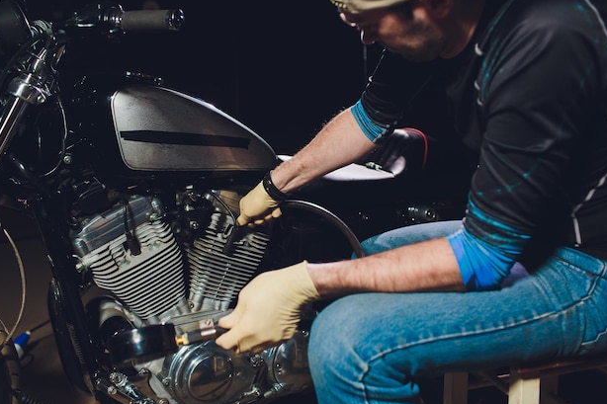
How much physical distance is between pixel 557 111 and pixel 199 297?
0.97 meters

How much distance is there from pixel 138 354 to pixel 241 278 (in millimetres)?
323

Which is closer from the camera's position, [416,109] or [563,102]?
[563,102]

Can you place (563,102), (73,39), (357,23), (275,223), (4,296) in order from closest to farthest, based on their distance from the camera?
(563,102) → (357,23) → (73,39) → (275,223) → (4,296)

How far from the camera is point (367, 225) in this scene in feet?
5.20

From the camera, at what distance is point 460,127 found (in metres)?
1.13

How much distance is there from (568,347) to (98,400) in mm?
1126

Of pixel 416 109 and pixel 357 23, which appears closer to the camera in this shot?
pixel 357 23

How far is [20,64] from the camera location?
1160 mm

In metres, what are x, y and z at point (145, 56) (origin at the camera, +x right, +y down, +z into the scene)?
(-1.00, -0.92, 3.51)

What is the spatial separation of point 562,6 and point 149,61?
307 cm

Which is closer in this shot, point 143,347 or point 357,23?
point 357,23

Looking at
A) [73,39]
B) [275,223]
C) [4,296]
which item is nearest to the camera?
[73,39]

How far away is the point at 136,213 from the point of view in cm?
131

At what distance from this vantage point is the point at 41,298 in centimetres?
248

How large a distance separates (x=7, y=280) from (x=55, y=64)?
72.3 inches

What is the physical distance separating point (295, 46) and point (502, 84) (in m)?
2.92

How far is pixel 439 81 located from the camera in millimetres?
1229

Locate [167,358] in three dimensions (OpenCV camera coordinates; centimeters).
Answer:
(-34, 39, 137)

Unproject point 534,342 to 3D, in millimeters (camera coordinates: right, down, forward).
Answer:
(410, 250, 980)

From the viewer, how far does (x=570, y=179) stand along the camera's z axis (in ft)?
3.18

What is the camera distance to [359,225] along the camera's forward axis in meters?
1.57

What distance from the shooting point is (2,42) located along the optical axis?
1.13m
